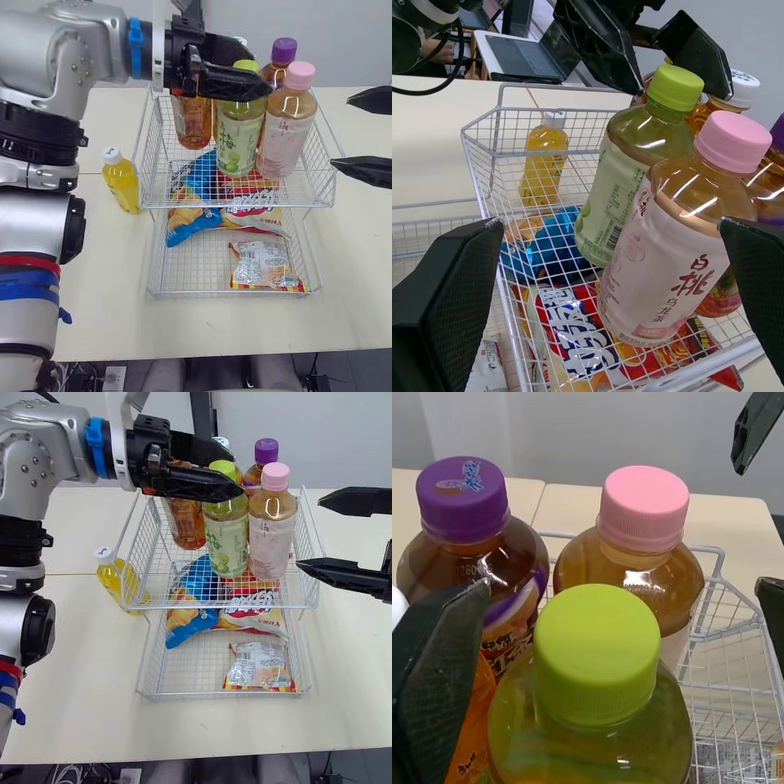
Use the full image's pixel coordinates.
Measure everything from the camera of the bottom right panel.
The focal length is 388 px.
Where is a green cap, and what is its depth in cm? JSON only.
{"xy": [596, 651], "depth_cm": 7.8}
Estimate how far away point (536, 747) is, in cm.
9.3
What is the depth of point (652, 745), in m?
0.10
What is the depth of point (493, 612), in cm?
14.3
